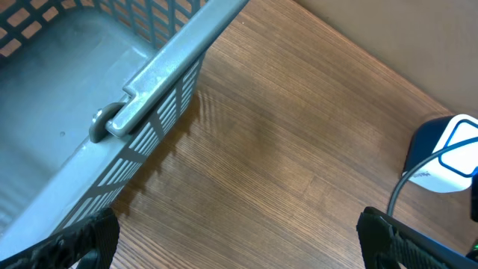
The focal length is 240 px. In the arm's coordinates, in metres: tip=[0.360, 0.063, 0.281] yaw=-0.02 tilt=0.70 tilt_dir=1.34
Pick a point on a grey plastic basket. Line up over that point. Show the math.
Grey plastic basket: at (88, 51)
Spot straight below the gripper: (204, 198)
Error right in the image ≈ -0.185 m
Error up in the image ≈ 0.213 m
Image right, in the arm's axes = (cos(yaw), sin(yaw)) = (cos(-0.02), sin(-0.02)) = (1.000, -0.020)
Image up, in the arm's axes = (-sin(yaw), cos(yaw)) = (0.020, 1.000)
Move = error right * image right + error up * image up = -0.185 * (1.000, -0.020) + 0.213 * (0.020, 1.000) = (-0.181, 0.217) m
New position = tip + move = (0.360, 0.063) + (-0.181, 0.217) = (0.179, 0.280) m
Length of the move = sqrt((-0.181)^2 + 0.217^2) = 0.283 m
Lined up before moving (within 0.02 m)? 0.283 >= 0.02, so no
